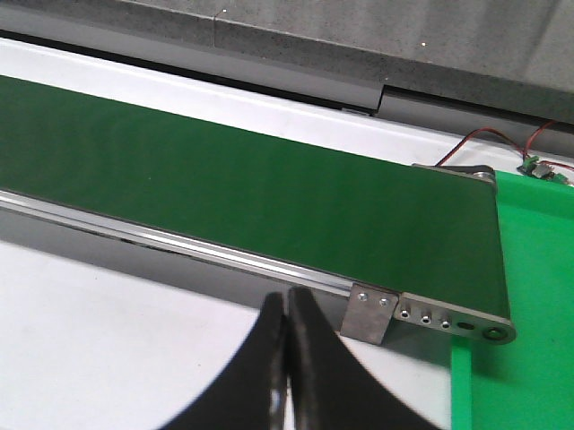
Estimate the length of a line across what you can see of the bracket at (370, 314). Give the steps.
True size ≈ 3.3 cm
Edges: (346, 308), (390, 320)
Size in the image = √((390 - 346)² + (320 - 308)²) = 46 px
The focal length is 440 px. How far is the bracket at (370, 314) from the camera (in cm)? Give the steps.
Depth = focal length × true size / size in the image = 440 × 3.3 / 46 = 31.6 cm
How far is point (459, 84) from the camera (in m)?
0.52
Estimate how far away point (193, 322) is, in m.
0.36
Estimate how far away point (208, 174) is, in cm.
38.2
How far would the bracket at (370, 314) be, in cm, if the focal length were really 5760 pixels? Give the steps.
Depth = focal length × true size / size in the image = 5760 × 3.3 / 46 = 413.2 cm
